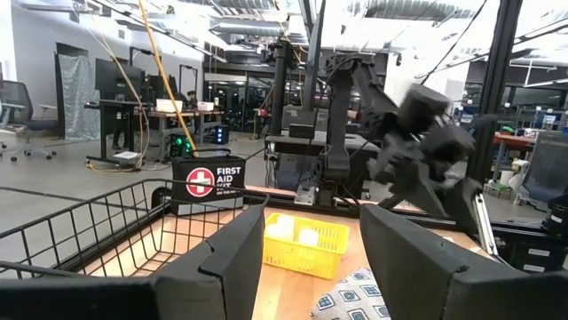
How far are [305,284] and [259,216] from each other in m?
0.400

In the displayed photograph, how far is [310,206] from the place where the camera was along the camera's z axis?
0.772 m

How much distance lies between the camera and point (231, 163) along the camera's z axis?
693mm

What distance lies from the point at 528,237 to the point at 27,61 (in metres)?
5.580

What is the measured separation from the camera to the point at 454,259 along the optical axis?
6.3cm

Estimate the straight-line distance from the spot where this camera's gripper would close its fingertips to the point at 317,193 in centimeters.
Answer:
68.2

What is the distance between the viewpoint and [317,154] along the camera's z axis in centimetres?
110.3

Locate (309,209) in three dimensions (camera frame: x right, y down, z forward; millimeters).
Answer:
(61, 124, 773)

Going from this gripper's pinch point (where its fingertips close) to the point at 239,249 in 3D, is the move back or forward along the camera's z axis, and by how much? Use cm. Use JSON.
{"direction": "back", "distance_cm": 4.0}

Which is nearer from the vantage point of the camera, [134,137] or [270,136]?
[270,136]

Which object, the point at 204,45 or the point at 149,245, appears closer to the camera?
the point at 149,245

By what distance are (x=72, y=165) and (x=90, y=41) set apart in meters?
2.355

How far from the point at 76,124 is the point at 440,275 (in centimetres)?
534.4

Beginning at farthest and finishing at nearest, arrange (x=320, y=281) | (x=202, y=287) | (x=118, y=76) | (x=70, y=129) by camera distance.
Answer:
(x=70, y=129) → (x=118, y=76) → (x=320, y=281) → (x=202, y=287)

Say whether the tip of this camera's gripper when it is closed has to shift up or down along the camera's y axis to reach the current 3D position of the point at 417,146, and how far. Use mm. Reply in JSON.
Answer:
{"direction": "up", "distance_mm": 46}

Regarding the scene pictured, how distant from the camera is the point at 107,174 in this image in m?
3.187

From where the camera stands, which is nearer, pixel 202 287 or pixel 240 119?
pixel 202 287

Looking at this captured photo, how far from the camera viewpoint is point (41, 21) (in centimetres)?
406.2

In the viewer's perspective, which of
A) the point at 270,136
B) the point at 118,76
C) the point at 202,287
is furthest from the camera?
the point at 118,76

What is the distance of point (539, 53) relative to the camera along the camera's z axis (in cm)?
441.9

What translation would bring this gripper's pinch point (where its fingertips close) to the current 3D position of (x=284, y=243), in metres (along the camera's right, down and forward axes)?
(-0.013, 0.112, 0.361)

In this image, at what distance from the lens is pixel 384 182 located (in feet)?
1.383

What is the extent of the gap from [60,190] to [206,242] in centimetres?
324.3

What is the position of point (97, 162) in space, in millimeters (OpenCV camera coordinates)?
(-2386, -9, 3592)

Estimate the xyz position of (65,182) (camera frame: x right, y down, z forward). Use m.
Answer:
(-2.184, 0.194, 2.806)

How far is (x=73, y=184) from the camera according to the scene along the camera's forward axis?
109.18 inches

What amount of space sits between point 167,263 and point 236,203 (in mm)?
252
